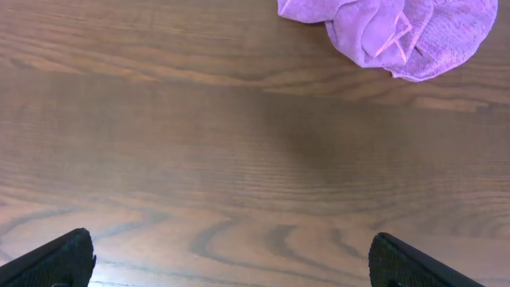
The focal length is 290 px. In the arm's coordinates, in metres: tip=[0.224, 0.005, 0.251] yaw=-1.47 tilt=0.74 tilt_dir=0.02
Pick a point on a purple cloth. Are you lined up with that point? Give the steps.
Purple cloth: at (410, 32)
Going straight down, the gripper lands at: (212, 244)
Gap right in the image ≈ 0.270 m
Gap up in the image ≈ 0.286 m
Image right, in the arm's axes = (cos(yaw), sin(yaw)) = (cos(-1.47), sin(-1.47)) = (0.101, -0.995)
Image up, in the arm's axes = (-sin(yaw), cos(yaw)) = (0.995, 0.101)
Move = gap right × image right + gap up × image up = 0.270 × (0.101, -0.995) + 0.286 × (0.995, 0.101) = (0.312, -0.240) m
Target = tip + move = (0.224, 0.005) + (0.312, -0.240) = (0.536, -0.235) m
Length of the move = √(0.312² + (-0.240)²) = 0.394 m
Lined up (within 0.02 m)? 0.394 ≥ 0.02, so no
